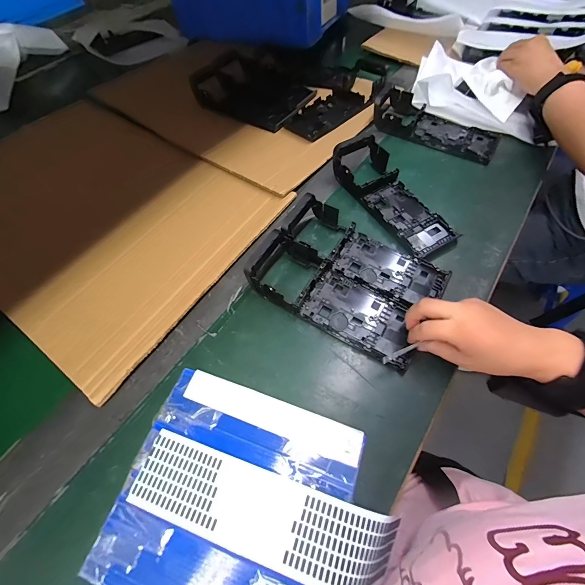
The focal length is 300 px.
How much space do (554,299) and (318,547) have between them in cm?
135.6

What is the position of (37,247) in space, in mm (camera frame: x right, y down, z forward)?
(-394, -69, 467)

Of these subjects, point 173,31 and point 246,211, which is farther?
point 173,31

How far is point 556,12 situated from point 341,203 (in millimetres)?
857

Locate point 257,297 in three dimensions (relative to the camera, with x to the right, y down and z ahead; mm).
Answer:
(-45, 6, 390)

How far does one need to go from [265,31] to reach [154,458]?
0.906 m

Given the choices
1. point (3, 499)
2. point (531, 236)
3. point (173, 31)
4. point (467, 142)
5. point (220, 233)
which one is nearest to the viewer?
point (3, 499)

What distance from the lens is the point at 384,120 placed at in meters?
0.543

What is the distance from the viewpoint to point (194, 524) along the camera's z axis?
26.9cm

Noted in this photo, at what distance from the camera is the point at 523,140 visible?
53.8cm

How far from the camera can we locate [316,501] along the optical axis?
0.889 ft

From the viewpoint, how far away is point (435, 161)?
20.41 inches

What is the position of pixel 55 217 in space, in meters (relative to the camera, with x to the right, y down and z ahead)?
(-0.389, -0.124, 0.497)

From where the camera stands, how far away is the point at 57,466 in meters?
0.307

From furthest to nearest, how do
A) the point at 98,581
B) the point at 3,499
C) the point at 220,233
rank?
1. the point at 220,233
2. the point at 3,499
3. the point at 98,581

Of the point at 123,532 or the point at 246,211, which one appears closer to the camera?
the point at 123,532

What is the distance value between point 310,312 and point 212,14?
834 millimetres

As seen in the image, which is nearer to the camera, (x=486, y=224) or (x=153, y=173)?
(x=486, y=224)

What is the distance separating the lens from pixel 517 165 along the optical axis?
0.515 meters

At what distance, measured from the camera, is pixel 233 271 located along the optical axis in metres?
0.411

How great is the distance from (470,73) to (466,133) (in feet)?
0.491

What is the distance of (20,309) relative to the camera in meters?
0.412

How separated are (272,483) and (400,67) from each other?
86.7 cm
